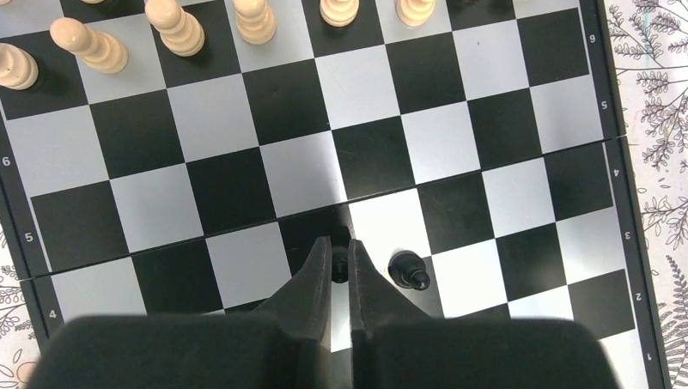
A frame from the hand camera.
Question: Can you tell if point 301,300 is more than 200 millimetres away from the camera? (yes/no)
Answer: No.

Question: How far does the black pawn at 409,270 lie from the point of view of this shot (mm)?
Answer: 156 millimetres, roughly.

Question: Need depth of point 293,7 from the camera. (in mm)
Answer: It's 158 millimetres away.

